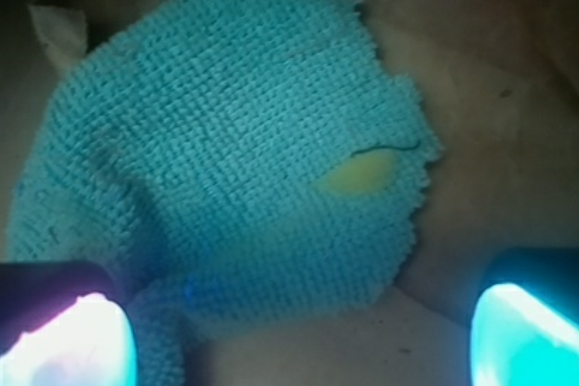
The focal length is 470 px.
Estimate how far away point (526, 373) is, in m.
0.07
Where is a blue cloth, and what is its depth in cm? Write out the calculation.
Pixel: (189, 142)
Endpoints: (125, 30), (299, 317)
Size in pixels = √((299 − 125)² + (317 − 30)²) = 336 px
Physical size ≈ 7.1 cm
Distance = focal length × physical size / size in pixels = 470 × 7.1 / 336 = 9.9 cm
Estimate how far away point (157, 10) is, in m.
0.10
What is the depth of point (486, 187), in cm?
11.1
